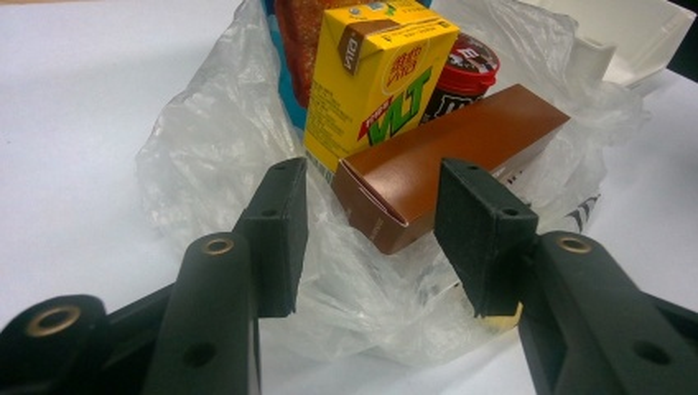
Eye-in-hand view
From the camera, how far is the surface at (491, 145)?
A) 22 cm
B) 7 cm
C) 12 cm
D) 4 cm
A)
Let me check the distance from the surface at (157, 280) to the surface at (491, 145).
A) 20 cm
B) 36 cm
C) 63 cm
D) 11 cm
A)
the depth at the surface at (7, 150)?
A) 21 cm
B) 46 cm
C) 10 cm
A)
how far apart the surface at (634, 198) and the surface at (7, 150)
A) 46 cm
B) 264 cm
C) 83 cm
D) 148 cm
A)
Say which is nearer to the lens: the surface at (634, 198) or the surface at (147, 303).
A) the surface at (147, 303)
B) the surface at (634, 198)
A)
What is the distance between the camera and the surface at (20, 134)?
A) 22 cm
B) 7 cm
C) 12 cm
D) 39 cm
A)
